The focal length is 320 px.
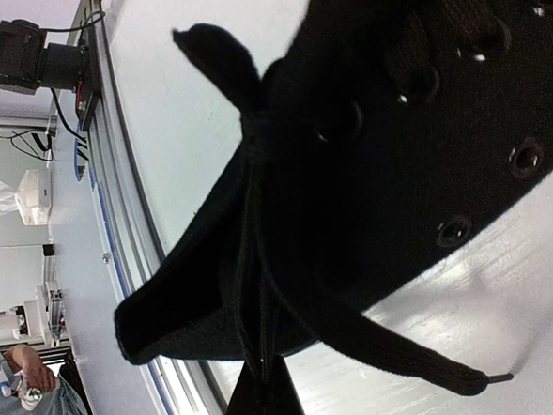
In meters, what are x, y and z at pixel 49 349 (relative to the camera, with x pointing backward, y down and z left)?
(-0.782, 0.456, 0.715)

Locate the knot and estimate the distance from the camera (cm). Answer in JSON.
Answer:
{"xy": [254, 118], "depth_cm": 5.5}

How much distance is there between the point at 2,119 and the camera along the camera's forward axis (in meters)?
0.495

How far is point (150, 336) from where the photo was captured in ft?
0.301

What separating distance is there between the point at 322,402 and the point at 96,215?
31.7 cm

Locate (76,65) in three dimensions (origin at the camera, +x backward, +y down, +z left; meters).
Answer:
(-0.338, -0.185, 0.259)

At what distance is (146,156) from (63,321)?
697 mm

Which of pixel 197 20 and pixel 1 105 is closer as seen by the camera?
pixel 197 20

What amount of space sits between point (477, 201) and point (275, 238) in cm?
3.9

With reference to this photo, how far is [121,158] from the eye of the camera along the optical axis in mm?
270

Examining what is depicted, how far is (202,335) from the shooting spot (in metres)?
0.085

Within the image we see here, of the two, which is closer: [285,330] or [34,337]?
[285,330]

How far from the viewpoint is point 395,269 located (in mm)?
64

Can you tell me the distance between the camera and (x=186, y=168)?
203 millimetres

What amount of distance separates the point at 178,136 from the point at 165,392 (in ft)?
0.639

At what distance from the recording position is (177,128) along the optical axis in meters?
0.211

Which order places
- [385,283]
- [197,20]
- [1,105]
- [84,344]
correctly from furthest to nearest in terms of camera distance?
[1,105] > [84,344] > [197,20] > [385,283]

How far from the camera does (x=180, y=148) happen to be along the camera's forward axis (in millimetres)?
208
